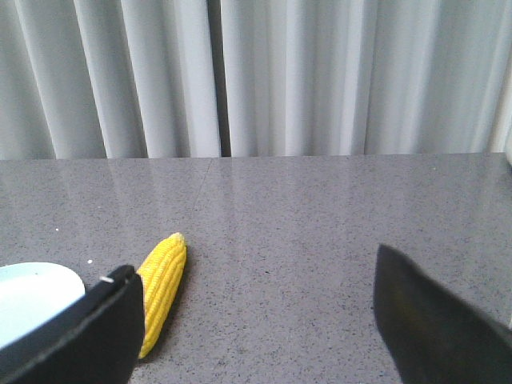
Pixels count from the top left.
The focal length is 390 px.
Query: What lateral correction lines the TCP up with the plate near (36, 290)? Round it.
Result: 26 centimetres to the left.
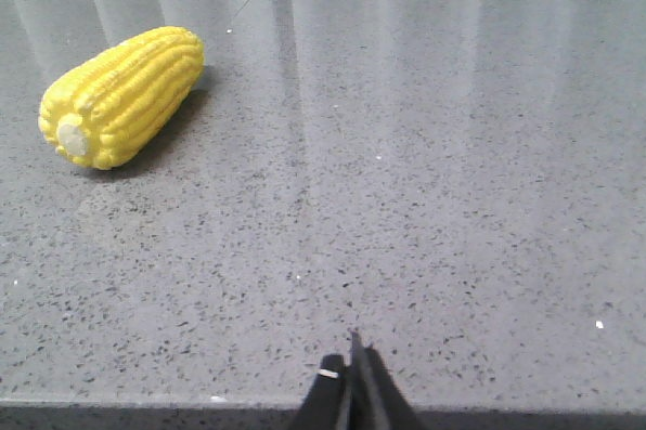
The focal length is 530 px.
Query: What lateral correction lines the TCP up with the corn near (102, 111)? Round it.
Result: 12 centimetres to the left.
